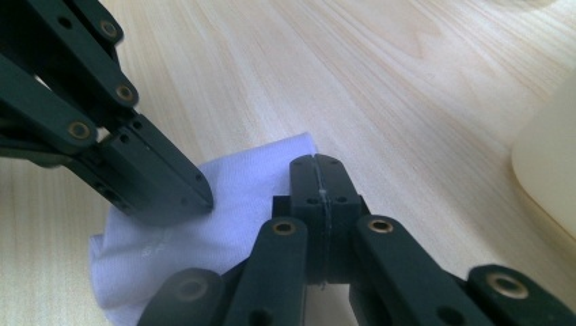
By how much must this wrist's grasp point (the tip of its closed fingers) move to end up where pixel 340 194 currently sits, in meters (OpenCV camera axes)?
(0.005, 0.002, -0.037)

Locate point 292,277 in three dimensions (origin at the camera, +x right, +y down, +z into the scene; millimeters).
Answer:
(1, 20, 52)

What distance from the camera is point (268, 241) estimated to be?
0.063 metres

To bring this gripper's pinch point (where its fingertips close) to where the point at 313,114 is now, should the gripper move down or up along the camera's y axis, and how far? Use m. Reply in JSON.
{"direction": "up", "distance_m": 0.031}

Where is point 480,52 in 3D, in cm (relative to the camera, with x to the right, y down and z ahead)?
(10.5, -6.0, 16.0)

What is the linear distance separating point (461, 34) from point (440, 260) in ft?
0.431

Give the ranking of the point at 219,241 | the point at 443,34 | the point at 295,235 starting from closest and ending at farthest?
the point at 295,235 < the point at 219,241 < the point at 443,34

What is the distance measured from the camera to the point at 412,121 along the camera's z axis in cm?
14.2

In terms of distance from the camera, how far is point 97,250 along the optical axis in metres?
0.102

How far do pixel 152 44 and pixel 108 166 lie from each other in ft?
0.456

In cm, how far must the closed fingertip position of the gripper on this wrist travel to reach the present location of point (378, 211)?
3.3

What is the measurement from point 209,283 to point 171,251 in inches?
1.51

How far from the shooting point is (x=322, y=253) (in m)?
0.072

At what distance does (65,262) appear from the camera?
0.127m

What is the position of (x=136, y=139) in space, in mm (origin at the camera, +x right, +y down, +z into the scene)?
(-47, -7, 92)

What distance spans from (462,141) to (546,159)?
3.3 centimetres

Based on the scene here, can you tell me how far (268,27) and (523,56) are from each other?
145 mm

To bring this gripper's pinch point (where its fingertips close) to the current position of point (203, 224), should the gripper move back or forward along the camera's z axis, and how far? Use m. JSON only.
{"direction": "back", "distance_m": 0.024}

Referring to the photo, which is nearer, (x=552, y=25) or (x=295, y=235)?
(x=295, y=235)

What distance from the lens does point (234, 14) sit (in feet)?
0.668

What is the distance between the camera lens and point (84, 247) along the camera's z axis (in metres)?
0.129

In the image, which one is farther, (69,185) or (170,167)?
(69,185)

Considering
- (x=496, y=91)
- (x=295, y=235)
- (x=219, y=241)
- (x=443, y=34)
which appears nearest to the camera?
(x=295, y=235)

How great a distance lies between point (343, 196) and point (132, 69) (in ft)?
0.565

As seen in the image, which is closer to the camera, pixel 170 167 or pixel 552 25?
pixel 170 167

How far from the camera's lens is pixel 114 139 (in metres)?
0.086

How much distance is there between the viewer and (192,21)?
8.08 inches
